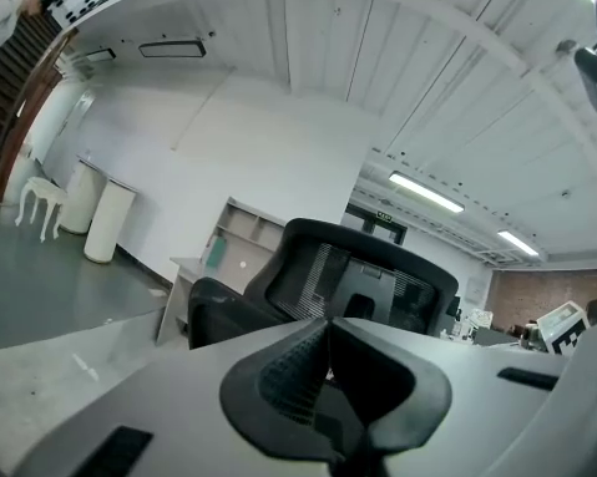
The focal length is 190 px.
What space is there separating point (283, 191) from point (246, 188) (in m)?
0.348

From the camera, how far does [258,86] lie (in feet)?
6.002

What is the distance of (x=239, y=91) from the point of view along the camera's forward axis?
183.2 cm

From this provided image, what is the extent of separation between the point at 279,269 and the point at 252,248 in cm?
136.2

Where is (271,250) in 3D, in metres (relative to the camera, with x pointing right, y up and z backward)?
(-0.231, -0.105, -1.597)

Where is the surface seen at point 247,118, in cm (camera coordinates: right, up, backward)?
(-57.2, 124.8, -178.1)

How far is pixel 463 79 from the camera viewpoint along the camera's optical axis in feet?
2.891

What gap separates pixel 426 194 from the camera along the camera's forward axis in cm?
204.9

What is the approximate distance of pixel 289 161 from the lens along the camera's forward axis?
1.708m

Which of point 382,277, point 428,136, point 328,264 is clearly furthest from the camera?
point 428,136

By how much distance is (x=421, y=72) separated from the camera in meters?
1.056

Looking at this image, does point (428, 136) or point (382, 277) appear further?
point (428, 136)

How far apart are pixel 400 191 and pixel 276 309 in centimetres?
335.0

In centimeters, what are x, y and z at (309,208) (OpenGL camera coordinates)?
(9.6, 26.5, -165.3)

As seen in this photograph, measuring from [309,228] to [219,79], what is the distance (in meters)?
2.741

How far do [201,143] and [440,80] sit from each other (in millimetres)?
2371

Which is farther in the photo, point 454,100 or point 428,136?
point 428,136

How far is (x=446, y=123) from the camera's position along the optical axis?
1386 mm

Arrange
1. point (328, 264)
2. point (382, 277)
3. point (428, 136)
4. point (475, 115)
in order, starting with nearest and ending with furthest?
point (382, 277) → point (328, 264) → point (475, 115) → point (428, 136)

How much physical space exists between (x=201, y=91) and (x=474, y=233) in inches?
205.14

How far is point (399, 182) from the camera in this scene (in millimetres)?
2117

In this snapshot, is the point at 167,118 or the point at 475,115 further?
the point at 167,118

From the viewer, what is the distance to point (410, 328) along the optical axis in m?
0.232
